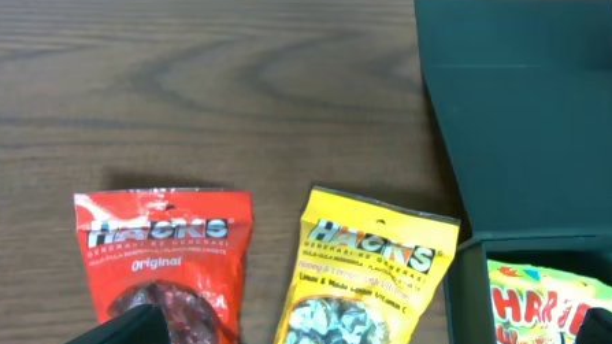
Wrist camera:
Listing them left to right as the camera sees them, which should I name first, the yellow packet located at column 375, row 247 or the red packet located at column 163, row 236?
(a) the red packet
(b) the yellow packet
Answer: (a) the red packet
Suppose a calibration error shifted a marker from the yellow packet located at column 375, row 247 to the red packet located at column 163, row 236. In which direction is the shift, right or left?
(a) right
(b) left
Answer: (b) left
